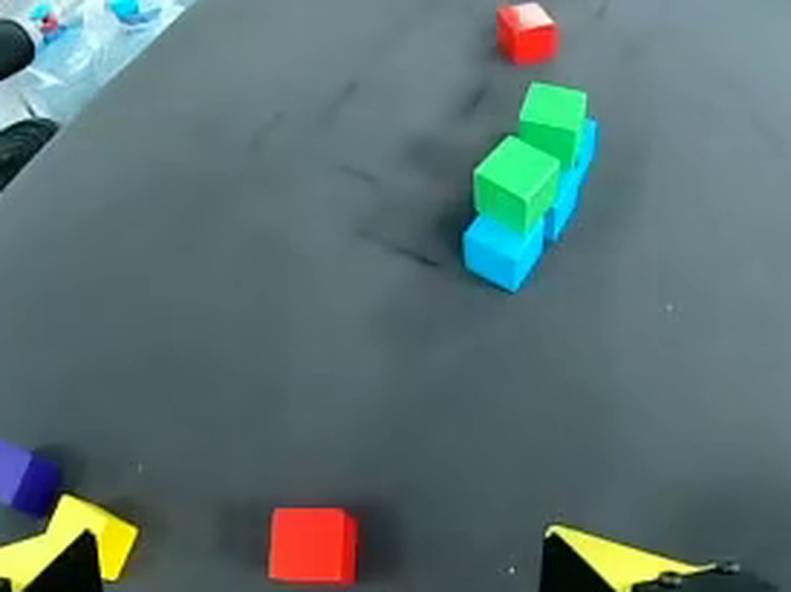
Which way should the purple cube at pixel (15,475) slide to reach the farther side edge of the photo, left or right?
right
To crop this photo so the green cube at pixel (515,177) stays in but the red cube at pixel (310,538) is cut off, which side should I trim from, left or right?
left
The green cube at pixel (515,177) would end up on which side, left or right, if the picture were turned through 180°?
left
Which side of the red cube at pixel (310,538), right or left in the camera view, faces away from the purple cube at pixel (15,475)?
right
